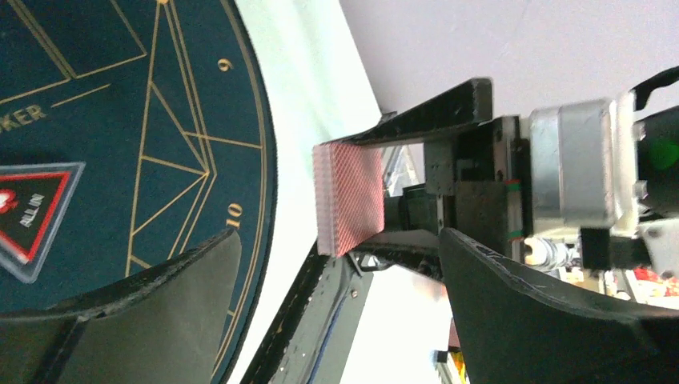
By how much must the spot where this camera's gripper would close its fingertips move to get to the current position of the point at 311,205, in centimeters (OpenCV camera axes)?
(-3.7, -0.2, 29.6)

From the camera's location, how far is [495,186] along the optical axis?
0.573ft

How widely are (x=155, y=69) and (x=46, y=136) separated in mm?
98

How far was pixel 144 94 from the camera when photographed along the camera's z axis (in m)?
0.260

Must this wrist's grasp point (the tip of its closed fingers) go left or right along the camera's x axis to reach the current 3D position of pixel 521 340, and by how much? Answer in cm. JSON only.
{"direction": "right", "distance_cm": 4.4}

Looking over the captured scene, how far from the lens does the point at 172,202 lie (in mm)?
269

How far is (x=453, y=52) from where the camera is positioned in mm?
661

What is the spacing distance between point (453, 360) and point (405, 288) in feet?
0.909

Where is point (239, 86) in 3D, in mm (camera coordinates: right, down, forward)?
(-104, -108, 347)

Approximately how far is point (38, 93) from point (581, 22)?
0.719 metres

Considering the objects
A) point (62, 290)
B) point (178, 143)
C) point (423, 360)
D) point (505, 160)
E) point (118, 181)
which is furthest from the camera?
point (423, 360)

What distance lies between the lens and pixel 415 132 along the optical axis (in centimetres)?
19.8

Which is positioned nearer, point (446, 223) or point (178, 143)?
point (446, 223)

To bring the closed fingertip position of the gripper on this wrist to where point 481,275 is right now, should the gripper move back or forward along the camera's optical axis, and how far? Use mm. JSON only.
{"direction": "back", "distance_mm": 48}

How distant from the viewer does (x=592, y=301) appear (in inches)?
2.76

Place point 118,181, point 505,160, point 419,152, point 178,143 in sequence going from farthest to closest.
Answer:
1. point 419,152
2. point 178,143
3. point 118,181
4. point 505,160

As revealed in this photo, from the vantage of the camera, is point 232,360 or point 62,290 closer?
point 62,290

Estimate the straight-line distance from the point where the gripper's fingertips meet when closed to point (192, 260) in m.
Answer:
0.063

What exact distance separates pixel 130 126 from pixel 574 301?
27.6 cm

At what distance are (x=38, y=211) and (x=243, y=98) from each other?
0.678 feet

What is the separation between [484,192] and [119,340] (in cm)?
16.8

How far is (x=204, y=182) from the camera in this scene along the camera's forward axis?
0.298 meters

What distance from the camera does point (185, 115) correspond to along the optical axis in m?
0.290

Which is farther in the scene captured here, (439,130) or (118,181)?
(118,181)

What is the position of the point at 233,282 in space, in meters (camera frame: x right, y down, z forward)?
(-0.043, 0.036, 0.136)

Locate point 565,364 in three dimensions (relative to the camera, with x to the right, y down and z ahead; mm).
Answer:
(42, 32, 64)

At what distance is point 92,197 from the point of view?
0.220m
